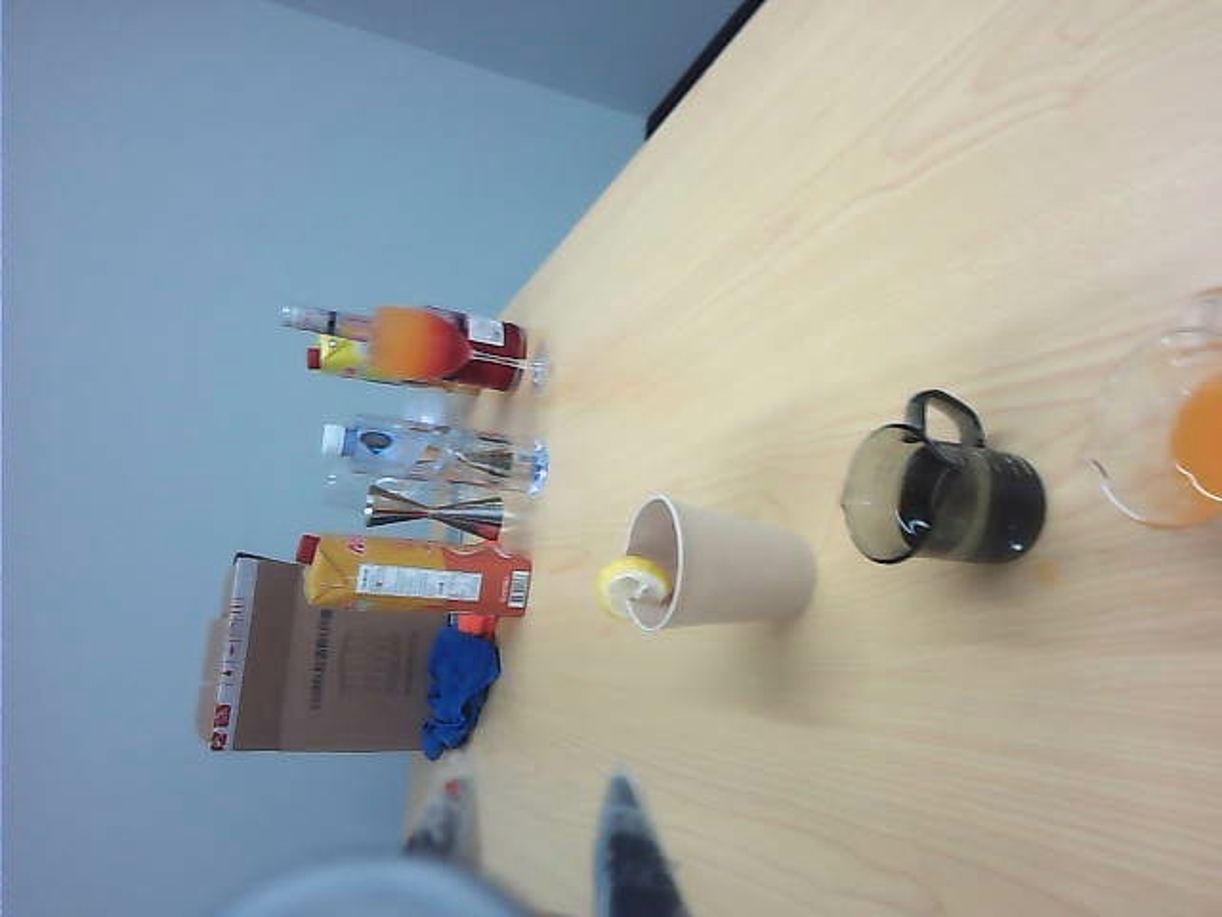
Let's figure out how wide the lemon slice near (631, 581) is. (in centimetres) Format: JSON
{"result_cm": 2.7}
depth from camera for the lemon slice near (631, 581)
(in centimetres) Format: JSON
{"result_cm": 50.5}
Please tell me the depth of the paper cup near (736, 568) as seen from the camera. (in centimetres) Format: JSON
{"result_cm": 47.3}
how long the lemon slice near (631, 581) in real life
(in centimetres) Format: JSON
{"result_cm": 4.2}
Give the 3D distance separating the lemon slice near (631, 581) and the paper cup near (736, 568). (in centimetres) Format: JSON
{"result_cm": 6.7}
